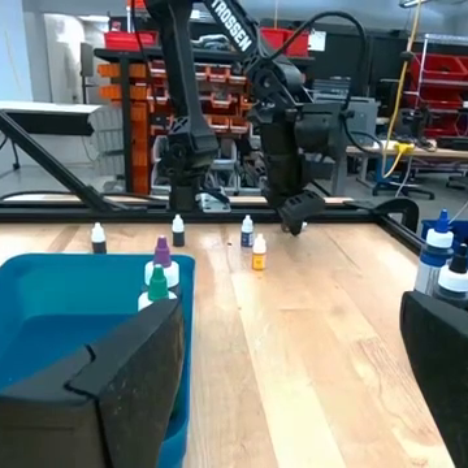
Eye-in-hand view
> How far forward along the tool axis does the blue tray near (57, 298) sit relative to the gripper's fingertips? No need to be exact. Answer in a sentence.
Along the tool axis, the blue tray near (57, 298) sits beyond the tool tip by 12 inches.
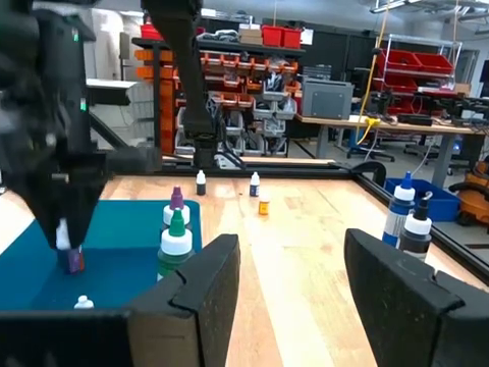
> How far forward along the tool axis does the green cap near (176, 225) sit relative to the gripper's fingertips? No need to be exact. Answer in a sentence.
Along the tool axis, the green cap near (176, 225) sits beyond the tool tip by 7 inches.
